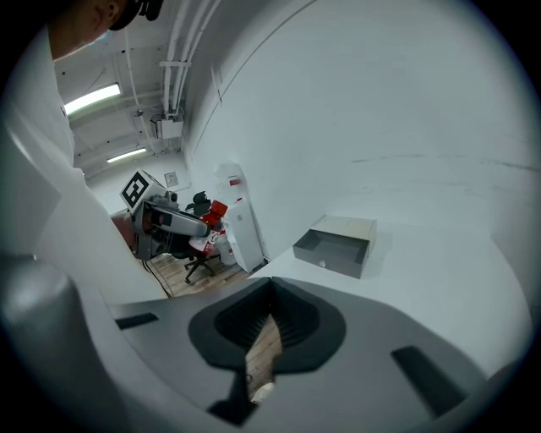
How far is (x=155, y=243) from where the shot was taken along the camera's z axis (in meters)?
0.175

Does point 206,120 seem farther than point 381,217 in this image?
Yes

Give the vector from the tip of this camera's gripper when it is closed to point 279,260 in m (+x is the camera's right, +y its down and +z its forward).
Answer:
(0.037, 0.107, 0.339)

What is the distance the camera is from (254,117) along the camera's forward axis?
33.07 inches

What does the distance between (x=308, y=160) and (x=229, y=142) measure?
0.954 meters

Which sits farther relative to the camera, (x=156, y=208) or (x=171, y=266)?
(x=171, y=266)

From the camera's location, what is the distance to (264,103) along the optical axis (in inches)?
28.66

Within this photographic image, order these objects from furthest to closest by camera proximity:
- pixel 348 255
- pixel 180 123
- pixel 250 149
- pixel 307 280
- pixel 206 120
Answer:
pixel 180 123 > pixel 206 120 > pixel 250 149 > pixel 348 255 > pixel 307 280

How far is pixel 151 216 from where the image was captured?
6.70 inches

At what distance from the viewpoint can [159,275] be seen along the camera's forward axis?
1510mm

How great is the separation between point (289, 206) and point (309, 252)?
0.561 metres

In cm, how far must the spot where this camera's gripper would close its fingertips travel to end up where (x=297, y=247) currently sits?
32.2

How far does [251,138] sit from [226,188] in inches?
20.33

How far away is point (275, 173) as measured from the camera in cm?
89.6

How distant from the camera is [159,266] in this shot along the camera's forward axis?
5.756 feet

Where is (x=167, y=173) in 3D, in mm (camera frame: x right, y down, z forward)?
(-3351, -1362, 3385)

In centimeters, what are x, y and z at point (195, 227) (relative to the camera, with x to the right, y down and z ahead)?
(-11.6, 1.9, 18.1)

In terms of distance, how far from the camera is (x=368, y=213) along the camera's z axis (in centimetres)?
53.3

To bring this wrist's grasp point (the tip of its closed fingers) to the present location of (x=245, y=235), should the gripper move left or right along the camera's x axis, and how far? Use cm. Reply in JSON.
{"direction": "left", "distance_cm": 25.9}

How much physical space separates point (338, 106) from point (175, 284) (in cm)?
227.7

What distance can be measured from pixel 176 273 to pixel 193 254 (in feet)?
6.547

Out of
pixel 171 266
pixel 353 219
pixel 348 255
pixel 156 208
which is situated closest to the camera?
pixel 156 208

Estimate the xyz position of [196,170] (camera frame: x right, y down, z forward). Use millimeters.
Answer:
(-1715, -1044, 2618)

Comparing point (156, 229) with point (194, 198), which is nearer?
point (156, 229)

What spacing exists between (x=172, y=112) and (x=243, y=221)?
2.310m

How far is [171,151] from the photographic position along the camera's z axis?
3.319m

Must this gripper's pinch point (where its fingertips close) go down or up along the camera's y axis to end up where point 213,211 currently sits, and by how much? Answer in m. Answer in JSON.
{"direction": "up", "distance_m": 0.062}
